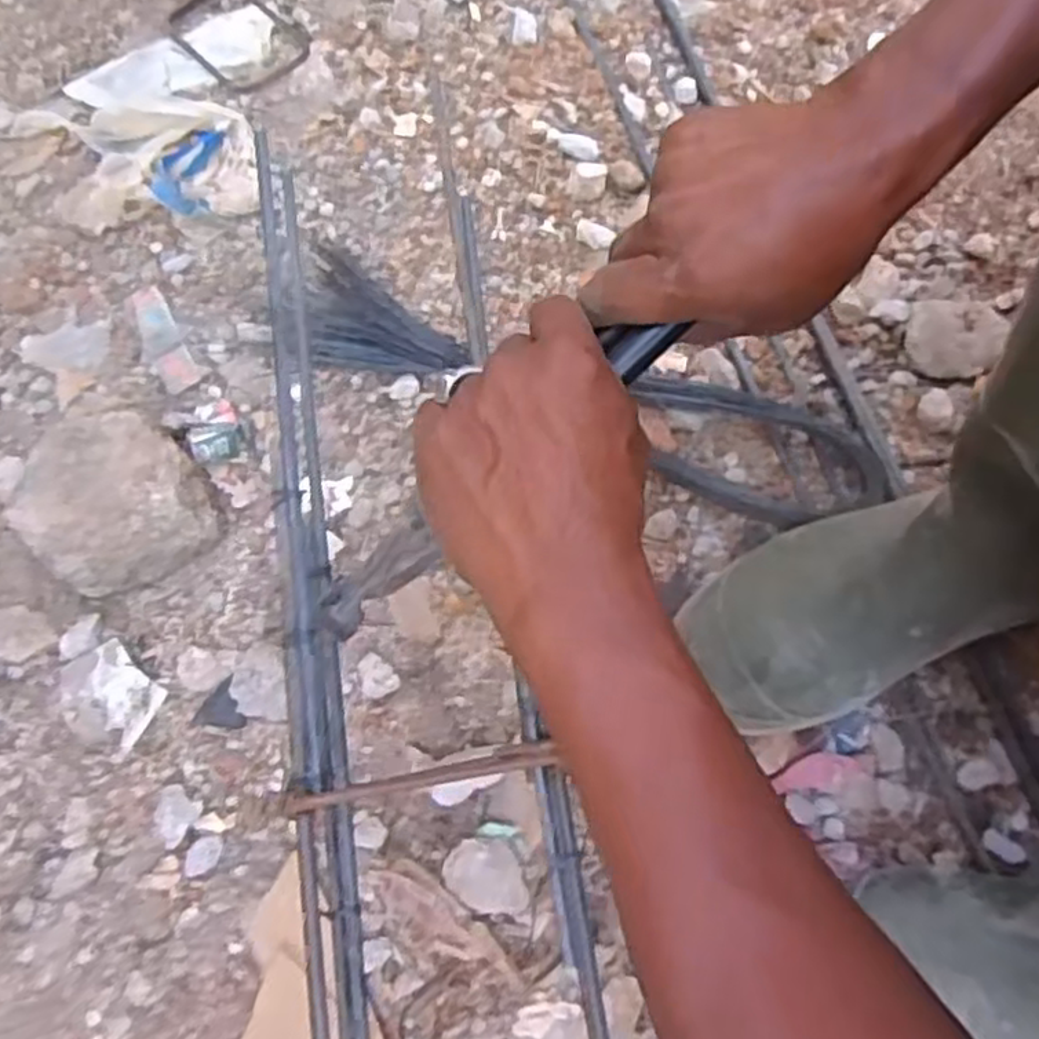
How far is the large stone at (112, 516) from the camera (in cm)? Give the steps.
Edge pixels: (46, 428), (177, 573)
True size ≈ 12.0 cm
Size in the image = sqrt((177 - 46)^2 + (573 - 428)^2) = 195 px
Focal length ≈ 890 px
Depth = focal length * true size / size in the image = 890 * 12.0 / 195 = 54.8 cm
